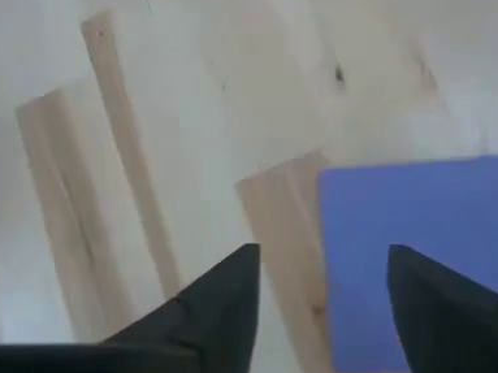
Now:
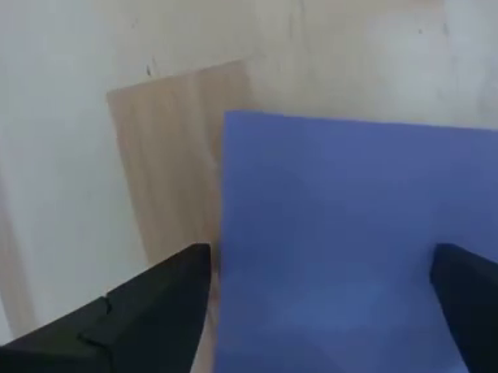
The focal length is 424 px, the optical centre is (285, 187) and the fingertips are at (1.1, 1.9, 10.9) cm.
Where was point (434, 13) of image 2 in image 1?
[434, 99]
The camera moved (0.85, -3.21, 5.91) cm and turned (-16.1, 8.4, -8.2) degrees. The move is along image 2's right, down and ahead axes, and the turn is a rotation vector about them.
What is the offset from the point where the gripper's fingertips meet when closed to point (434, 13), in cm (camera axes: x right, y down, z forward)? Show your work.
Match in image 1: (434, 99)
Lens distortion: small
Corrected for the turn = (434, 99) rotated by (16.1, -8.4, 8.2) degrees = (398, -9)
Shift in x = 398 - 434 = -36 px
Pixels from centre = 398 - 285 = 113 px
Depth = (focal length × move right - pixels from centre × move ahead) / shift = (424 × 0.85 - 113 × 5.91) / (-36) = (360.4 - 667.83) / (-36) = -307.43 / (-36) = 8.5 cm
Right of the camera = (x - centre x) × depth / focal length = (434 - 285) × 8.5 / 424 = 3.0 cm
Down from the camera = (y - centre y) × depth / focal length = (13 - 187) × 8.5 / 424 = -3.5 cm
Offset = (right, down, depth) - fingertips = (3.0, -3.5, 8.5) - (1.1, 1.9, 10.9) = (1.9, -5.4, -2.4) cm
Between the fingers? no
